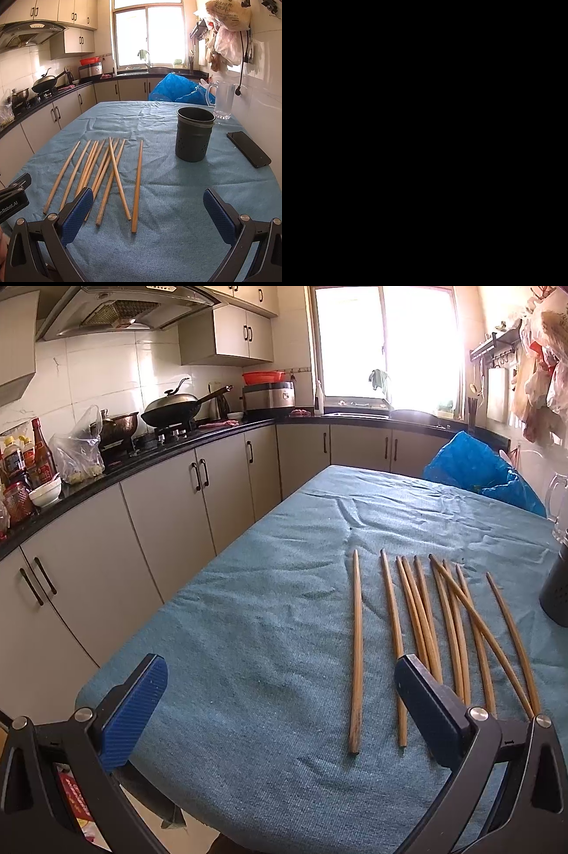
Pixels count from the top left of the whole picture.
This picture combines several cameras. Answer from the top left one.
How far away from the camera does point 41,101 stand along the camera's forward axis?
0.95 m

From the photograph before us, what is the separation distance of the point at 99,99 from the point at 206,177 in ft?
5.83

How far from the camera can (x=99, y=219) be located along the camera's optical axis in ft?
0.57

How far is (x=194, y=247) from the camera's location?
4.98 inches

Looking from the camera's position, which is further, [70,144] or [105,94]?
[105,94]

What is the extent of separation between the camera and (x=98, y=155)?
1.035ft

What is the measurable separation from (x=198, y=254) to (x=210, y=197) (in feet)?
0.36

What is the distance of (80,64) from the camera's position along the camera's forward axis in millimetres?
1890

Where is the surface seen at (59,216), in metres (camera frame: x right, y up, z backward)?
(-0.054, -0.048, -0.065)

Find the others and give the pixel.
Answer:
(119, 177)

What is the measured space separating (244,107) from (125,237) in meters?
0.78

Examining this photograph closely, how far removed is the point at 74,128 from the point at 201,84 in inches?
46.99

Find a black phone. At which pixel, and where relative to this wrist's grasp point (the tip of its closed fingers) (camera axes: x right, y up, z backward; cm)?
(248, 149), offset (29.2, 2.9, -15.7)

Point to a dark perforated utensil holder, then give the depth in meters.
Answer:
(194, 134), 0.240 meters

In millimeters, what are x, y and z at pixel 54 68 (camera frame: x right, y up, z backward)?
(-1248, 1063, -1416)

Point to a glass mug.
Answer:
[223, 99]

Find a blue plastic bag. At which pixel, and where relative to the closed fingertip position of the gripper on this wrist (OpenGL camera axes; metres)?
(177,89), offset (0.232, 0.402, -0.714)

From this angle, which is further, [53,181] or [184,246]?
[53,181]

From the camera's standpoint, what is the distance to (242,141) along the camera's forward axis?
12.28 inches

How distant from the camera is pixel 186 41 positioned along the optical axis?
149.7cm

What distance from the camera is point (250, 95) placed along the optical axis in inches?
18.68

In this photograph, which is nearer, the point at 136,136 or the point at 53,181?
the point at 53,181
